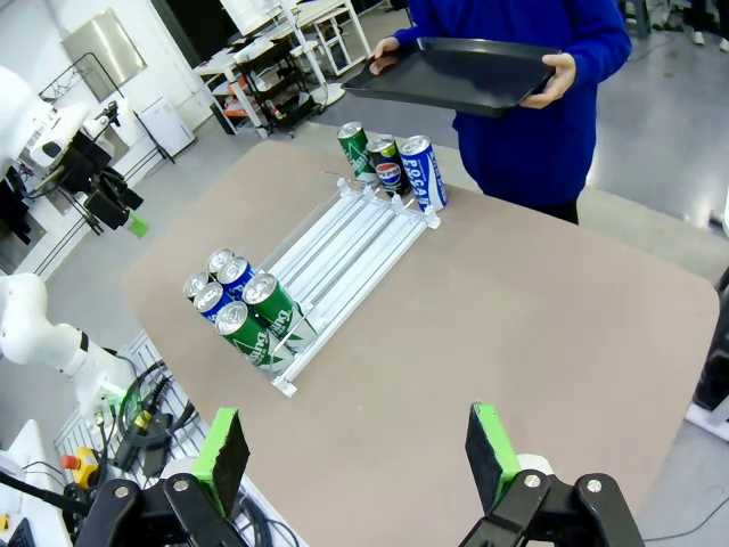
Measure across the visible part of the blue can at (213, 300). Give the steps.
True size ≈ 4.7 cm
Opposite edges: (201, 314), (223, 289)
Size in pixels = √((223 − 201)² + (314 − 289)²) = 33 px
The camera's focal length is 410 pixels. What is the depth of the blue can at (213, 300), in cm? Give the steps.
Distance from the camera = focal length × true size / size in pixels = 410 × 4.7 / 33 = 58.4 cm
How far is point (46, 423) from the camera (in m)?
2.180
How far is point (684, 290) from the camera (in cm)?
45.5
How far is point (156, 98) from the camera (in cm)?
364.6
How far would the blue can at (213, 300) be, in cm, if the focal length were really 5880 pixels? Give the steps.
Distance from the camera = focal length × true size / size in pixels = 5880 × 4.7 / 33 = 837.5 cm
